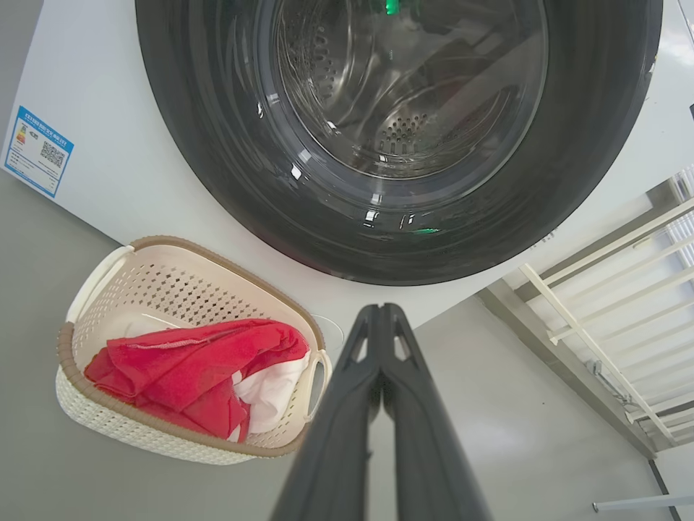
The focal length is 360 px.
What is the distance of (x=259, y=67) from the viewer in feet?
1.300

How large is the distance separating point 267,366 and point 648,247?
1.773m

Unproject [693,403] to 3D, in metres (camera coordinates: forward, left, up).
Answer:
(2.065, -2.339, -0.979)

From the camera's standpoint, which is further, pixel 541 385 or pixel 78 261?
pixel 541 385

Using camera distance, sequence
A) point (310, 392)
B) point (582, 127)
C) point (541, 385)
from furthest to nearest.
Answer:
point (541, 385), point (310, 392), point (582, 127)

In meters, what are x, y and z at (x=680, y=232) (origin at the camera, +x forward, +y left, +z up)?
(1.387, -1.502, 0.124)

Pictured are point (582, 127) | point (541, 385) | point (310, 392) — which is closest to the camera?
point (582, 127)

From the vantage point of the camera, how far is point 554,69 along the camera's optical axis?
0.319 m

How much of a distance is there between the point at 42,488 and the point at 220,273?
0.962 ft

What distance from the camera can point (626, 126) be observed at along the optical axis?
1.029 feet

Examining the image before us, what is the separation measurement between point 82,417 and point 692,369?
2.851 m

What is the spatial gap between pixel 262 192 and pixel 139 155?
0.170 metres

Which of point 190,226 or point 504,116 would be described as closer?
point 504,116

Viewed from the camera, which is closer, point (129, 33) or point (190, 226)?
point (129, 33)

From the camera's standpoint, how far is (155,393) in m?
0.415

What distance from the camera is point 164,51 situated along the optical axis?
0.354 meters

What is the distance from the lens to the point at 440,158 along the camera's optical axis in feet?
1.443

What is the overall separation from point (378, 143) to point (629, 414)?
2637 millimetres

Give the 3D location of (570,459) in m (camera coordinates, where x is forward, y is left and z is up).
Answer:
(1.286, -0.873, -0.786)

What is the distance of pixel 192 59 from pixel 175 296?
33.1cm

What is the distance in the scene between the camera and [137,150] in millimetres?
465

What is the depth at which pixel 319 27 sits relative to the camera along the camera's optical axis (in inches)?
15.34

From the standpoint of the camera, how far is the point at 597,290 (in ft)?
5.343
